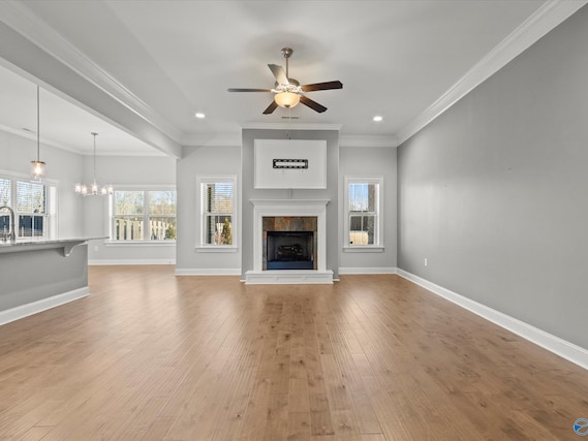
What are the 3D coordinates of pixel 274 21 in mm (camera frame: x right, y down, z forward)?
(-182, -1889, 3097)

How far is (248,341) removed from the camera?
3.06 meters

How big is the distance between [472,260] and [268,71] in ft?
11.6

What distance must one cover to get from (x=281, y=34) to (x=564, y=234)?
3.21 meters

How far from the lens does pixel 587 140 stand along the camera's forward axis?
247cm

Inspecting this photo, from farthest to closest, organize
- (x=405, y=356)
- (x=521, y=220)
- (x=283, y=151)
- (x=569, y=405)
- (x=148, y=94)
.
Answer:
(x=283, y=151), (x=148, y=94), (x=521, y=220), (x=405, y=356), (x=569, y=405)

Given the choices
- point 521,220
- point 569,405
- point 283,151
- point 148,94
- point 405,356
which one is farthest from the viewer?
point 283,151

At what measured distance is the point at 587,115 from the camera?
97.2 inches

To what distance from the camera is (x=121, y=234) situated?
29.0 ft

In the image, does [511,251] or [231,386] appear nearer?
[231,386]

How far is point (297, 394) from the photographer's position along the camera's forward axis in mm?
2102

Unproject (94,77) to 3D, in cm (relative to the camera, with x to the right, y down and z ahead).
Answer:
(-236, -169, 396)

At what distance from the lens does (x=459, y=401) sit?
1.98 metres

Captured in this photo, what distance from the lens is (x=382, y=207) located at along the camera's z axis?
23.4 ft

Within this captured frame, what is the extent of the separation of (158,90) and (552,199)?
194 inches

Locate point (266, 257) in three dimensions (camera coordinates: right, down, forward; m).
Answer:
(-0.53, 0.72, 6.35)

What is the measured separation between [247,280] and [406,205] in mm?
3490

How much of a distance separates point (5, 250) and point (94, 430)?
284 cm

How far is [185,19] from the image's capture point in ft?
10.1

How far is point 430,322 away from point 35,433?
341 cm

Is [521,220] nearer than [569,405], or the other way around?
[569,405]

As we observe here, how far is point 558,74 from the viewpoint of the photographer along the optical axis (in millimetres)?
2738
